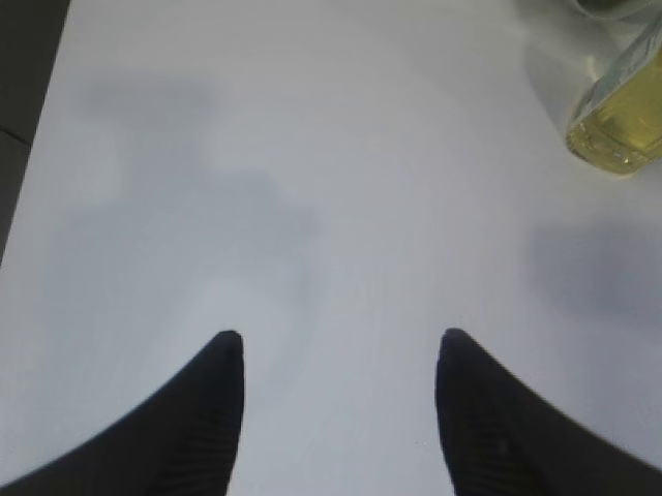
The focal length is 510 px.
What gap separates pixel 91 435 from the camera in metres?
0.356

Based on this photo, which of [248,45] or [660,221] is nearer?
[660,221]

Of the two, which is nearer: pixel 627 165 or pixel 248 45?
pixel 627 165

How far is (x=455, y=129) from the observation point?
0.384 meters

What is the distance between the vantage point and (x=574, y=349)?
349 mm

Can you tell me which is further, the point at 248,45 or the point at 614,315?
the point at 248,45

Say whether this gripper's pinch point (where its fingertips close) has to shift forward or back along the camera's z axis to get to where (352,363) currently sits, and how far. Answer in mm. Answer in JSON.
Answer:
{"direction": "forward", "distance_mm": 235}

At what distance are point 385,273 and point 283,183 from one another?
0.101 metres

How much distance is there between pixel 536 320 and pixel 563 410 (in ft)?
0.198

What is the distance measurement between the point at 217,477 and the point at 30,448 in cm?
33.6

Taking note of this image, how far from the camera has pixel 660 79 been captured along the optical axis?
26.9 centimetres

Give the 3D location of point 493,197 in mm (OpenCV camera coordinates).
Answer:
(119, -24, 372)

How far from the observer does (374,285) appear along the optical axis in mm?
365

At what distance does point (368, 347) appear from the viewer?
1.172 feet

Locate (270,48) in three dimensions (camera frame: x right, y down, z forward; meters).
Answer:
(-0.048, -0.145, 0.404)

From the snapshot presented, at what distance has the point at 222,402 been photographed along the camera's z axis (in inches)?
3.89

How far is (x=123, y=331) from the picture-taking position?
14.53 inches

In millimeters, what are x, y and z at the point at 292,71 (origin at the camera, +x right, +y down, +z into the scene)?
(-30, -125, 400)

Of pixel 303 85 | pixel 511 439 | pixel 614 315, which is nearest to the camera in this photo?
pixel 511 439

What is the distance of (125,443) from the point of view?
0.073 m

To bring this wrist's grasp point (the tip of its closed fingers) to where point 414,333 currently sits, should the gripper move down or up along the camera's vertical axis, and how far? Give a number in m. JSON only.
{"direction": "down", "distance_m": 0.040}

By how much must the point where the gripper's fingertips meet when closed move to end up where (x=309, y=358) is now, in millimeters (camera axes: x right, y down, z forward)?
(-17, 58, 238)

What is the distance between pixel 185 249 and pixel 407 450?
0.689 feet

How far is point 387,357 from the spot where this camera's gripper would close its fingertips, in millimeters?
244

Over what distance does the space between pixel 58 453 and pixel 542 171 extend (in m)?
0.396

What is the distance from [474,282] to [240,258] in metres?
0.169

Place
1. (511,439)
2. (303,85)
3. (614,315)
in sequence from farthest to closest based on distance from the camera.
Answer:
(303,85) → (614,315) → (511,439)
